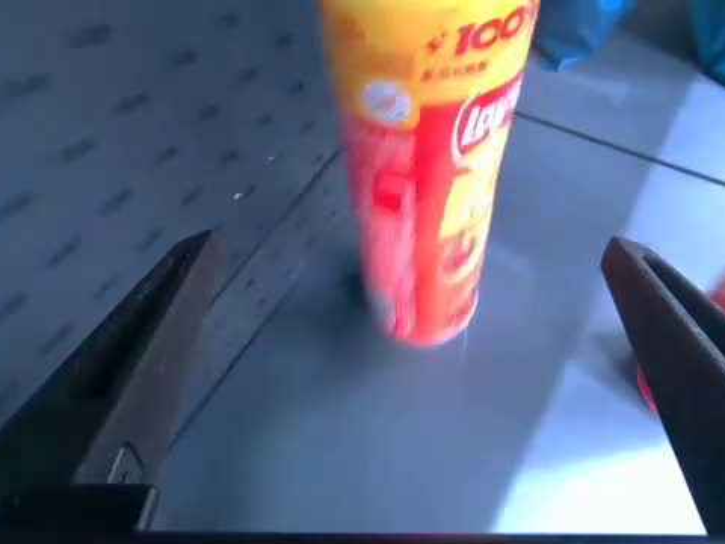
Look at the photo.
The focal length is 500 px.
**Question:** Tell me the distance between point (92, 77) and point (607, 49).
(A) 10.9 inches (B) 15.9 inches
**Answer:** B

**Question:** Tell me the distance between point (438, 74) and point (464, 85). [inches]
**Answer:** 0.3 inches

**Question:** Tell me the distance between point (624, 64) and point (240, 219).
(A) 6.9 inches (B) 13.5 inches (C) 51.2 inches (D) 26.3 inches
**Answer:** B

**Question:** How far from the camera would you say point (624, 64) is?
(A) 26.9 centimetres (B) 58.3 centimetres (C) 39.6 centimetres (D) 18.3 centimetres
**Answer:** C

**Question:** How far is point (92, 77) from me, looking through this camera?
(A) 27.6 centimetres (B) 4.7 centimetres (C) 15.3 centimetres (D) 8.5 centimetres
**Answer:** C

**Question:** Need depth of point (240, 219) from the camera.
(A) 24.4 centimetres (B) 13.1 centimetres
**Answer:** A

